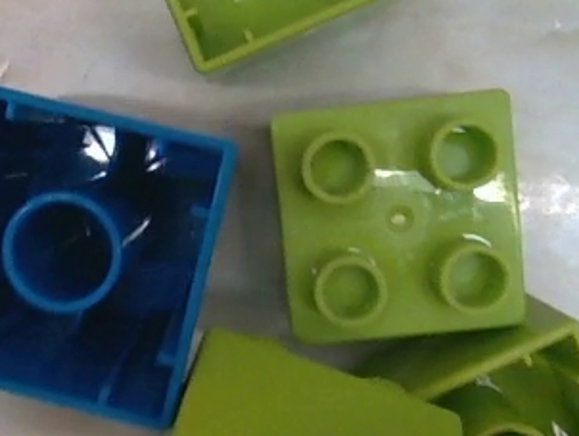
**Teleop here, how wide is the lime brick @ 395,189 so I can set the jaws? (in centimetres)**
Around 3.1 centimetres

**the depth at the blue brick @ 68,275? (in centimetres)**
Around 9.0 centimetres

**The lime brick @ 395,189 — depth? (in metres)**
Around 0.100 metres

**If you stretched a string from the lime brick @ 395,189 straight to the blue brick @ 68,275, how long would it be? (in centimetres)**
Around 4.4 centimetres

